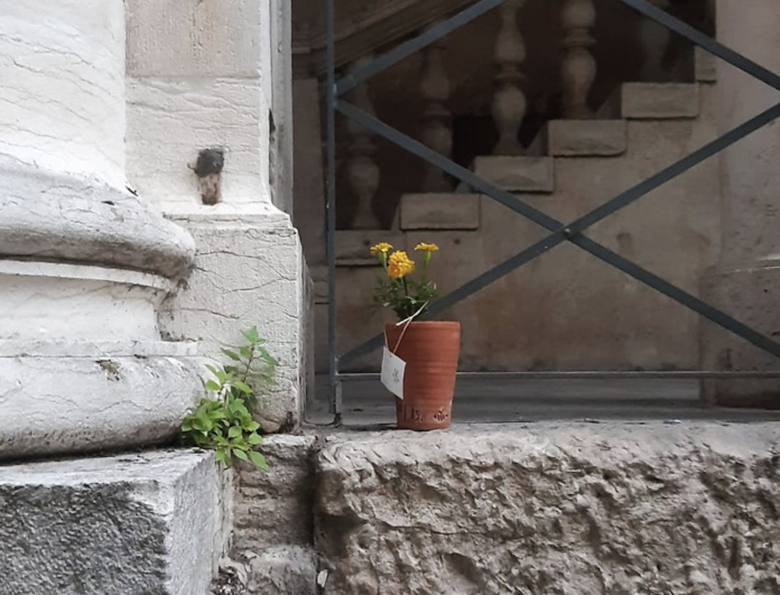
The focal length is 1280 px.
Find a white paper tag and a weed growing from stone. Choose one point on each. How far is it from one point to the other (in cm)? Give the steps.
White paper tag: at (392, 372), depth ≈ 184.5 cm
Weed growing from stone: at (232, 405), depth ≈ 174.1 cm
Difference in the image plane ≈ 22.2 cm
Depth difference = 184.5 - 174.1 = 10.4 cm
Distance = √(difference in the image plane² + depth difference²) = √(22.2² + 10.4²) = 24.5 cm
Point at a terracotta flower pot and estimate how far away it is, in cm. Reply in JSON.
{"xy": [426, 372], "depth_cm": 182.5}
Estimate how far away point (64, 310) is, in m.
1.616
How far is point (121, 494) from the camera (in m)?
1.444
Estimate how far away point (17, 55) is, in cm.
163.9
